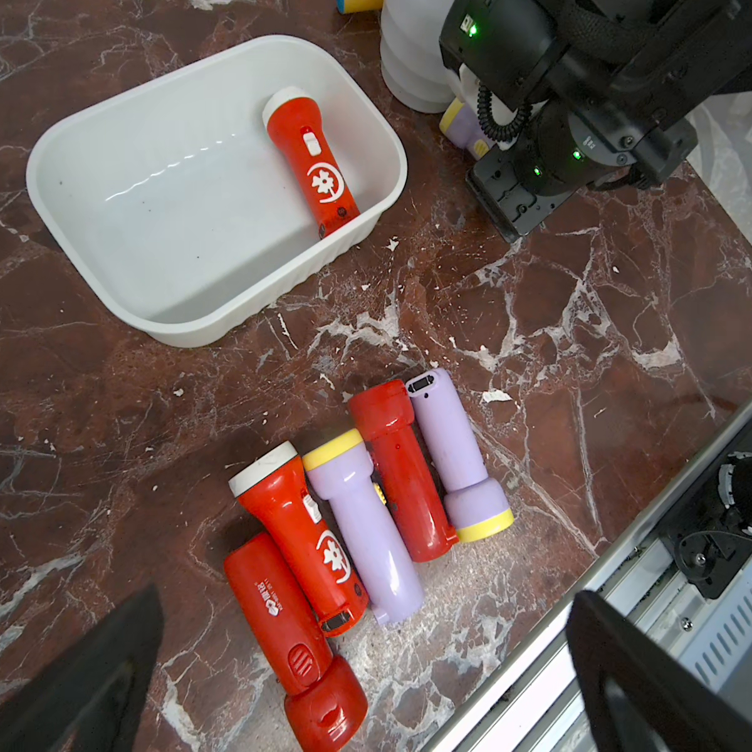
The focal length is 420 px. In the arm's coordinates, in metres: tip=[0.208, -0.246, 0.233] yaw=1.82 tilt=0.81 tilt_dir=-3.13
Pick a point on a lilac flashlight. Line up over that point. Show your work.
Lilac flashlight: pixel (475, 502)
Where the gripper would land: (291, 552)
Gap right in the picture ≈ 0.128 m
Gap up in the picture ≈ 0.029 m
Picture right, in the arm's axes = (cos(yaw), sin(yaw)) = (cos(1.82), sin(1.82)) = (-0.247, 0.969)
Picture up, in the arm's axes = (-sin(yaw), cos(yaw)) = (-0.969, -0.247)
Move = gap right · picture right + gap up · picture up = 0.128 · (-0.247, 0.969) + 0.029 · (-0.969, -0.247) = (-0.060, 0.117) m
Target = tip + move = (0.208, -0.246) + (-0.060, 0.117) = (0.148, -0.129) m
Distance to move = √((-0.060)² + 0.117²) = 0.131 m
Lined up before moving (within 0.02 m)? 0.131 ≥ 0.02, so no
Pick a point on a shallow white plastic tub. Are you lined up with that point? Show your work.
Shallow white plastic tub: pixel (162, 189)
Where the gripper would land: (291, 552)
Gap right in the picture ≈ -0.115 m
Gap up in the picture ≈ 0.259 m
Picture right, in the arm's axes = (cos(yaw), sin(yaw)) = (cos(1.82), sin(1.82)) = (-0.247, 0.969)
Picture up, in the arm's axes = (-sin(yaw), cos(yaw)) = (-0.969, -0.247)
Move = gap right · picture right + gap up · picture up = -0.115 · (-0.247, 0.969) + 0.259 · (-0.969, -0.247) = (-0.223, -0.175) m
Target = tip + move = (0.208, -0.246) + (-0.223, -0.175) = (-0.015, -0.421) m
Distance to move = √((-0.223)² + (-0.175)²) = 0.283 m
Lined up (within 0.02 m)? 0.283 ≥ 0.02, so no
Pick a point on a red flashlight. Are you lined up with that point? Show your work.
Red flashlight: pixel (380, 408)
Where the gripper would land: (291, 552)
Gap right in the picture ≈ 0.059 m
Gap up in the picture ≈ 0.089 m
Picture right, in the arm's axes = (cos(yaw), sin(yaw)) = (cos(1.82), sin(1.82)) = (-0.247, 0.969)
Picture up, in the arm's axes = (-sin(yaw), cos(yaw)) = (-0.969, -0.247)
Move = gap right · picture right + gap up · picture up = 0.059 · (-0.247, 0.969) + 0.089 · (-0.969, -0.247) = (-0.101, 0.035) m
Target = tip + move = (0.208, -0.246) + (-0.101, 0.035) = (0.107, -0.211) m
Distance to move = √((-0.101)² + 0.035²) = 0.107 m
Lined up (within 0.02 m)? 0.107 ≥ 0.02, so no
